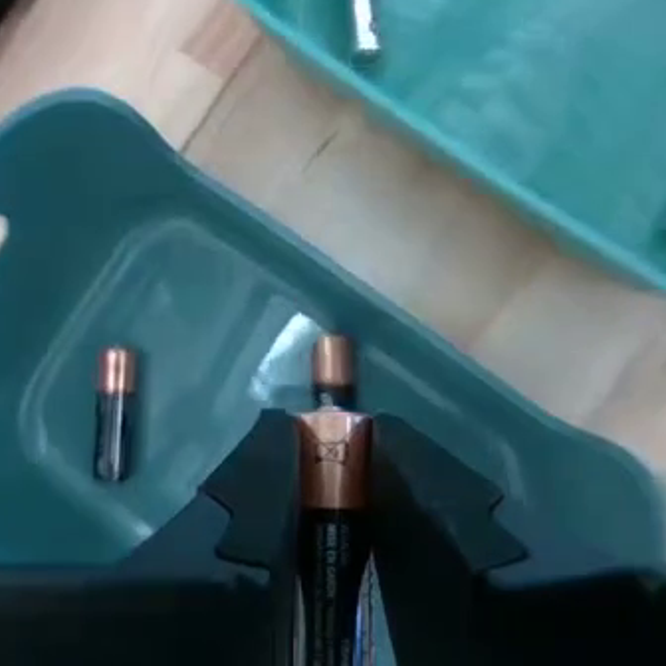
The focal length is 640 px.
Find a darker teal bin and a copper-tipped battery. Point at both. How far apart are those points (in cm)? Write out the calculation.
Darker teal bin: pixel (143, 262), depth ≈ 23.8 cm
Copper-tipped battery: pixel (117, 361), depth ≈ 23.1 cm
Gap across the image ≈ 3.7 cm
Depth gap = 23.8 - 23.1 = 0.7 cm
Straight-line distance = √(gap across the image² + depth gap²) = √(3.7² + 0.7²) = 3.8 cm
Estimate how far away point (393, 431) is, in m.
0.096
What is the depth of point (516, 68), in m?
0.216
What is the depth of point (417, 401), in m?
0.219
